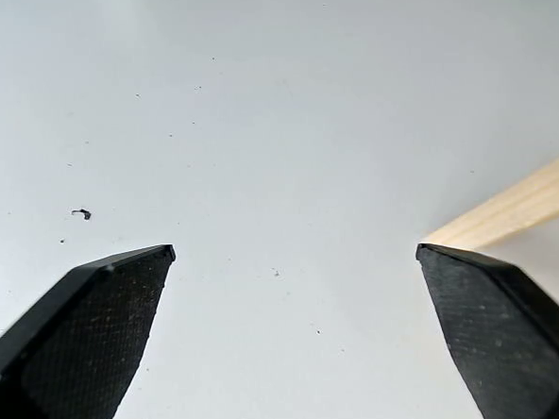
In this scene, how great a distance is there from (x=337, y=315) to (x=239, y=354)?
59 mm

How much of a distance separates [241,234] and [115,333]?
0.13 meters

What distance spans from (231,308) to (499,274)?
13.6 cm

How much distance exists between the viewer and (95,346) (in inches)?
2.43

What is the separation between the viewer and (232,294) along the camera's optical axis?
17.0 centimetres

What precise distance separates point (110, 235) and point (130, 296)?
143 mm

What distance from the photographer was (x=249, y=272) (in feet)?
0.59

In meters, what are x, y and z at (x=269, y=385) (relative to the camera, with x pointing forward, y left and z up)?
(0.143, 0.005, -0.092)

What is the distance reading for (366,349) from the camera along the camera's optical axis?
5.93 inches

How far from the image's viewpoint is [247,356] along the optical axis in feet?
0.49

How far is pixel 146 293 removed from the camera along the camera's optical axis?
83mm

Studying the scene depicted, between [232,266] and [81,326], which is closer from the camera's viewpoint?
[81,326]

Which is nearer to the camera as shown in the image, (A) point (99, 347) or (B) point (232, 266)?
(A) point (99, 347)

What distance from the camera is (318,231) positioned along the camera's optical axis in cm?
19.5

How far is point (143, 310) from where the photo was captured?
0.08m

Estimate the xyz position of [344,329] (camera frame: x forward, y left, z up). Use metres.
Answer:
(0.157, -0.037, -0.069)

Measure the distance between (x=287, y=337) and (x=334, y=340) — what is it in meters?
0.03

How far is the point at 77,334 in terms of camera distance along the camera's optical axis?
0.188 feet

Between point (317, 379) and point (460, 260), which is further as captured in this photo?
point (317, 379)

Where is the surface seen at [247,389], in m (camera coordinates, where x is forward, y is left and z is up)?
(0.142, 0.016, -0.093)

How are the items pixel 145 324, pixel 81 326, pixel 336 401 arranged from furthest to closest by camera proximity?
1. pixel 336 401
2. pixel 145 324
3. pixel 81 326

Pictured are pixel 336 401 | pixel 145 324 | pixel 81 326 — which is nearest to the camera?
pixel 81 326

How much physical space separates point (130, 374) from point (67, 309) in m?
0.03
